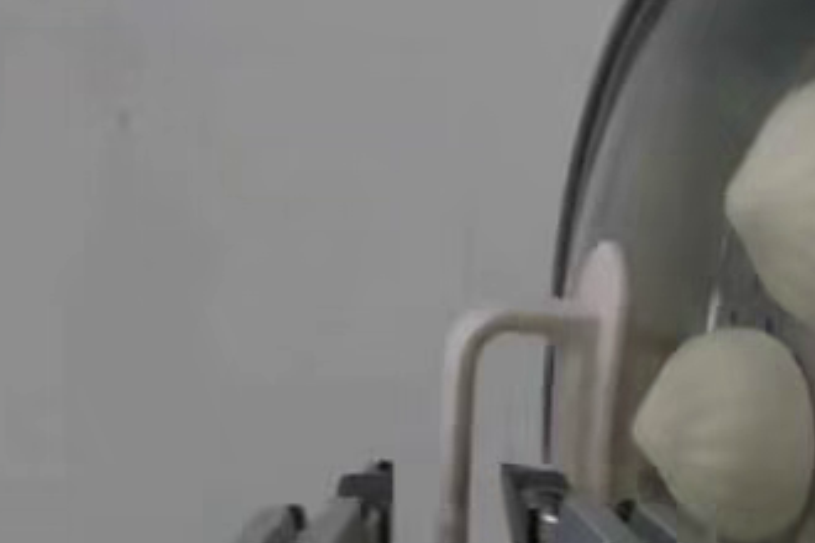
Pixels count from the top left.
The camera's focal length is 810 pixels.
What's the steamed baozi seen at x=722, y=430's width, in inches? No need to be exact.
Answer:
My estimate is 2 in.
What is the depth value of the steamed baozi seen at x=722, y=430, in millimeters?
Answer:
Its depth is about 279 mm.
